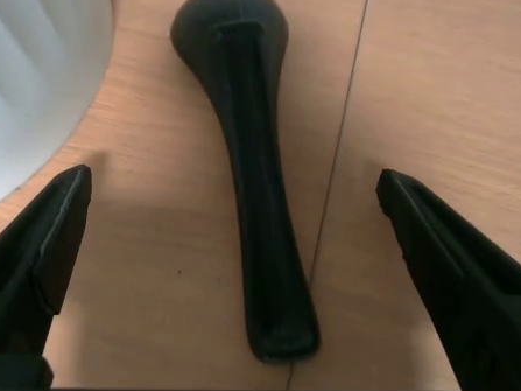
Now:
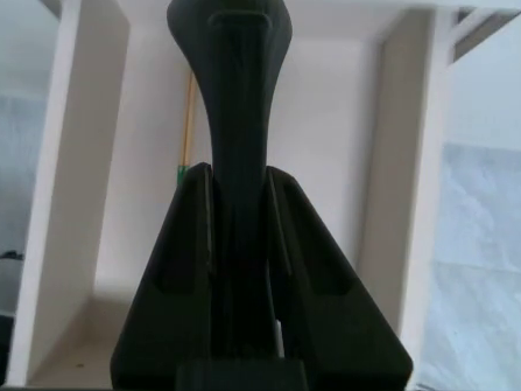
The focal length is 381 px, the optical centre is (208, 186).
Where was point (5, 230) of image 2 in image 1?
out of view
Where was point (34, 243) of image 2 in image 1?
out of view
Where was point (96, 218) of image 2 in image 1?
out of view
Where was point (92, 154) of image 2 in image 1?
out of view
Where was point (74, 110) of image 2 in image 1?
out of view
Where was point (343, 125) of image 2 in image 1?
out of view
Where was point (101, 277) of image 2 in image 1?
out of view
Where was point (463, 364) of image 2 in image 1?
out of view
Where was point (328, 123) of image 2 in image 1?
out of view
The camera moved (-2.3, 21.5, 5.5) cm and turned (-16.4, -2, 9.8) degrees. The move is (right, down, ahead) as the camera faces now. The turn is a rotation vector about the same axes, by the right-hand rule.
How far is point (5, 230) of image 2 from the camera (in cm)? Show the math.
Same point in image 1: out of view, so can't triangulate
Estimated depth ≈ 90.2 cm
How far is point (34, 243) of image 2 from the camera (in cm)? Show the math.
Same point in image 1: out of view, so can't triangulate
Estimated depth ≈ 36.1 cm
